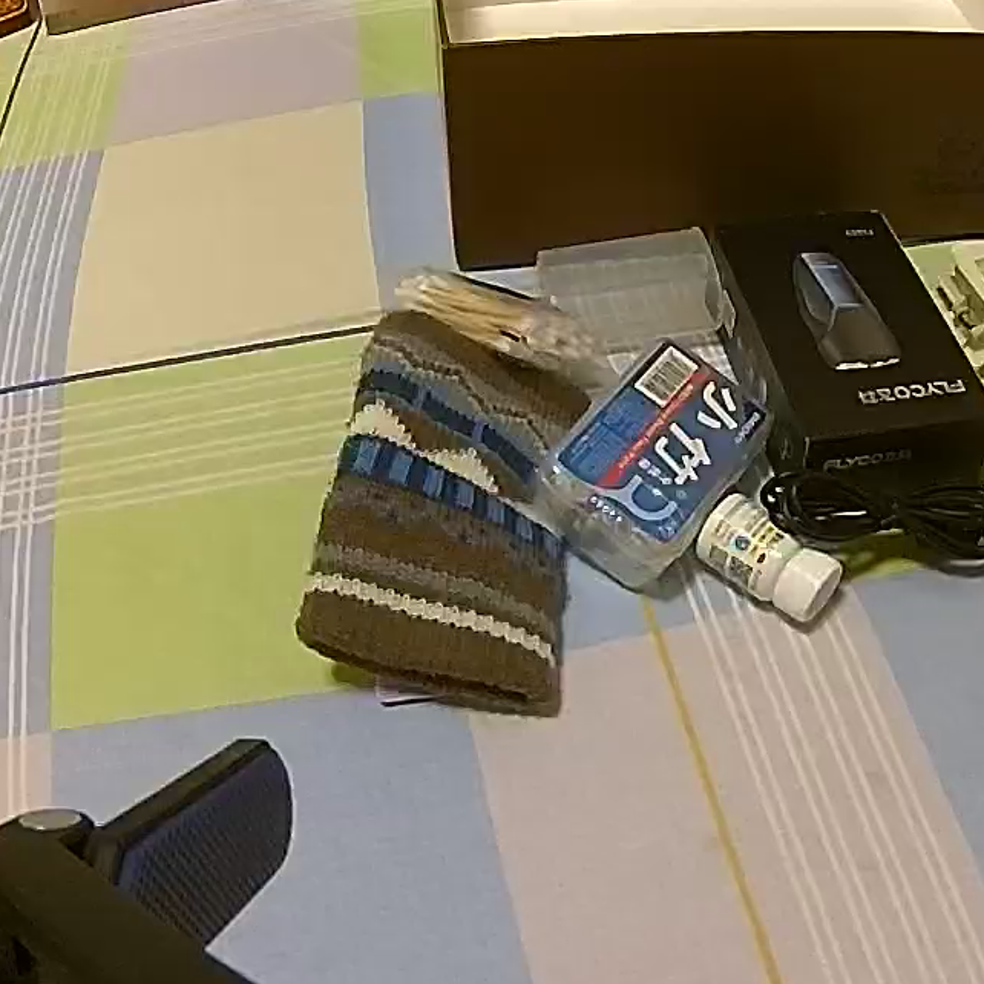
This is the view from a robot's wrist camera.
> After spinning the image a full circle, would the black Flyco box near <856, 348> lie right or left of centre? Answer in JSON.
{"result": "right"}
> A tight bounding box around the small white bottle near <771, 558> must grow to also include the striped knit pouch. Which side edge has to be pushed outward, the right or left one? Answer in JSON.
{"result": "left"}
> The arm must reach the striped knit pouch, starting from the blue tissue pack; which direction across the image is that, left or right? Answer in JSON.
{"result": "left"}
